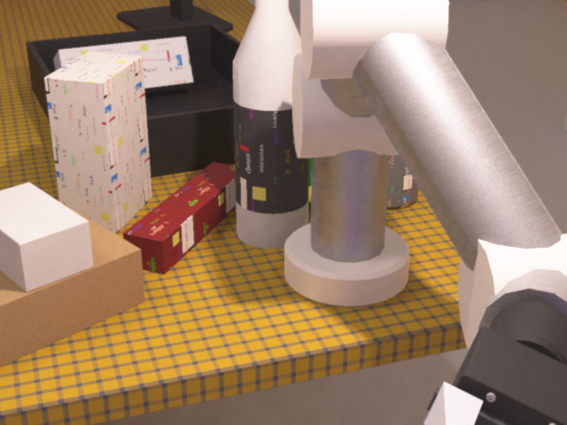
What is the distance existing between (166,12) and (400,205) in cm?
95.2

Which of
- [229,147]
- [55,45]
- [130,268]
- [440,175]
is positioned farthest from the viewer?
[55,45]

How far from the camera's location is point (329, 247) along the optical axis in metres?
0.80

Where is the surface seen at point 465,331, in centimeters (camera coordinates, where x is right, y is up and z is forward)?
(13.6, -8.9, 65.4)

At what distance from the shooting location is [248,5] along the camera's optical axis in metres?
1.86

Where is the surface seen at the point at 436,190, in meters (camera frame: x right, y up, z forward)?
(0.110, 0.016, 0.629)

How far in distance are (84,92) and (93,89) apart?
0.035 ft

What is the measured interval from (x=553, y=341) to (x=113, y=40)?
101.8cm

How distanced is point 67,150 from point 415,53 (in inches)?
16.31

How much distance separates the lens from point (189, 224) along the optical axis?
2.886 feet

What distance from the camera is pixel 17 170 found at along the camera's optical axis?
1.08 meters

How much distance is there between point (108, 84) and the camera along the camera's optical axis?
33.99 inches

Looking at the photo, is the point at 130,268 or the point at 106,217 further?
the point at 106,217

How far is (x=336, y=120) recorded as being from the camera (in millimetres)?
728

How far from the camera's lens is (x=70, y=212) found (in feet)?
2.44

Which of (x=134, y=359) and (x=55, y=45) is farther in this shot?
(x=55, y=45)

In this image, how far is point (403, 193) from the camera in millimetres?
969

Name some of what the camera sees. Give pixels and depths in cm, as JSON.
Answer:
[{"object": "box", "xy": [41, 238], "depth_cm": 70.5}]
